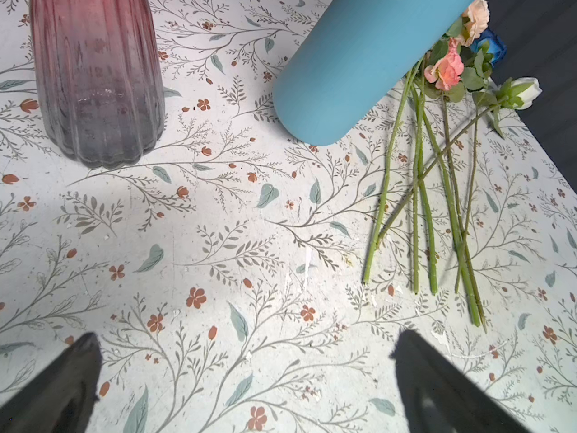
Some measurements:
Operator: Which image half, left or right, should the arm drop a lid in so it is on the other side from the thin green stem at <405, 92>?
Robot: left
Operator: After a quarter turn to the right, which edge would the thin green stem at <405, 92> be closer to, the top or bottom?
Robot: bottom
